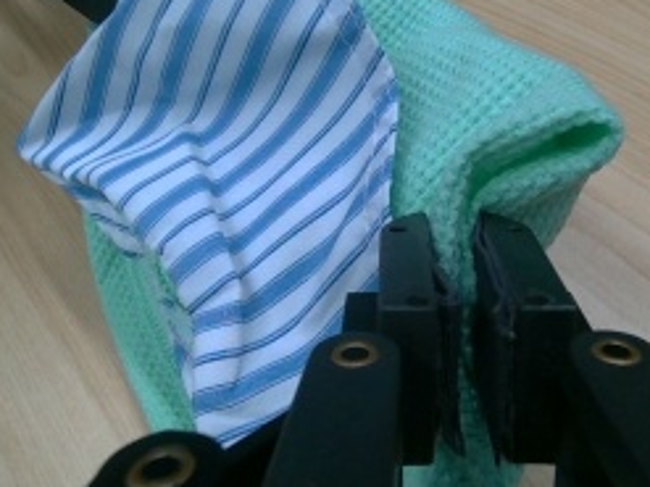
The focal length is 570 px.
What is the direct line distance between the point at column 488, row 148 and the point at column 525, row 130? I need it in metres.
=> Approximately 0.007 metres.
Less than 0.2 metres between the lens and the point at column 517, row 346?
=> Yes
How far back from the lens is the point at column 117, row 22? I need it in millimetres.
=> 141 millimetres.
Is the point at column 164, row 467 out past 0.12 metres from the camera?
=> No
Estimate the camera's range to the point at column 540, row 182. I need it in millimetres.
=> Roughly 98 millimetres from the viewpoint.
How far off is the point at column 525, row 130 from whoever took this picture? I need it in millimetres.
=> 92 millimetres or so.
